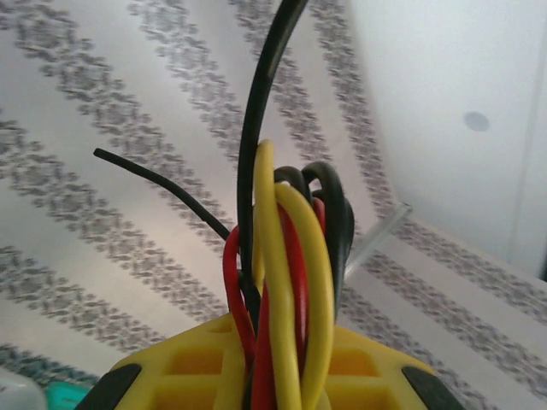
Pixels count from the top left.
Prompt: Quick one: how much further out is point (x=460, y=74) than point (x=75, y=34)?
Response: 1179 mm

Prompt: Can you tell how far point (x=507, y=50) is from the camera?
Response: 1442 mm

Prompt: how far away is point (x=271, y=121) from point (x=507, y=50)
Response: 1408 mm

